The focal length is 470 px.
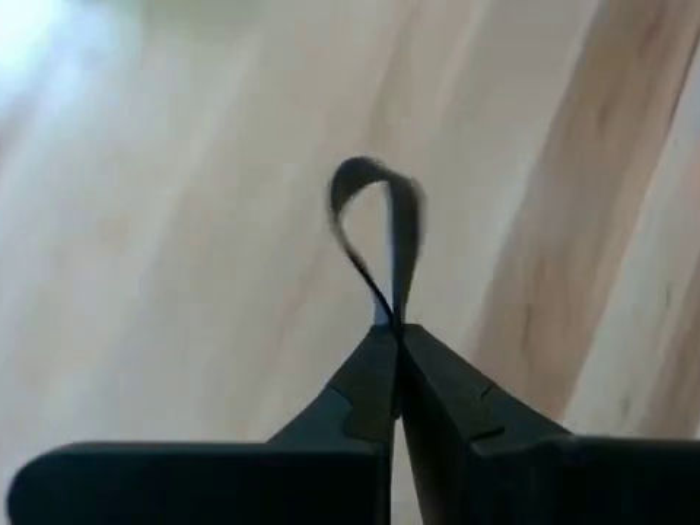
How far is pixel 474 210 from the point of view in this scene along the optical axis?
189 millimetres

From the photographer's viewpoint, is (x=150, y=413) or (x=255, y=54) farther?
(x=255, y=54)

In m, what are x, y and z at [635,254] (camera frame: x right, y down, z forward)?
(0.109, -0.003, 0.178)

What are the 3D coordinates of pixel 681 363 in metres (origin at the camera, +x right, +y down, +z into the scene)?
(0.121, 0.037, 0.169)

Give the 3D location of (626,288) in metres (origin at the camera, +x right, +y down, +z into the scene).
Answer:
(0.105, 0.010, 0.176)

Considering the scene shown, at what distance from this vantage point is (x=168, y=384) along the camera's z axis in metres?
0.190

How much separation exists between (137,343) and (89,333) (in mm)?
22

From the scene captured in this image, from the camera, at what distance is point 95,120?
8.51 inches

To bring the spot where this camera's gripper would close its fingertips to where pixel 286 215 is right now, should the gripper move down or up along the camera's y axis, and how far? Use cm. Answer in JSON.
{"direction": "up", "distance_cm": 4.0}

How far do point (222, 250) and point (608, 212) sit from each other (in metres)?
0.156

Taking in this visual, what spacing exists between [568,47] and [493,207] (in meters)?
0.077

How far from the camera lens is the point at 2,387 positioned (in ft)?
0.650

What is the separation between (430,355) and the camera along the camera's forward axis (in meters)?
0.087

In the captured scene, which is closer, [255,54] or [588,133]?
[588,133]

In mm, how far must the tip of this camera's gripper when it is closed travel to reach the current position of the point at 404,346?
19

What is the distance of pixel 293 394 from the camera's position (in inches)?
7.23

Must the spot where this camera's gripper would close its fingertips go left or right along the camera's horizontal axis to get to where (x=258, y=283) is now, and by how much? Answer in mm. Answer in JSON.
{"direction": "left", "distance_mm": 49}

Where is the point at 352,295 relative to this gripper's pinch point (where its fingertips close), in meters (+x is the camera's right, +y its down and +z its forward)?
(-0.011, -0.007, 0.079)

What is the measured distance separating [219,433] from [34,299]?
3.98 inches

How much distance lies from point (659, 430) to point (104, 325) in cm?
21.9

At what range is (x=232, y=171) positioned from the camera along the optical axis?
20.4 cm

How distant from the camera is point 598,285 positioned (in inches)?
7.00

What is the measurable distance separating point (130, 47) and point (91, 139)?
0.048 m

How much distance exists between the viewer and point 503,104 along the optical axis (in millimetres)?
195
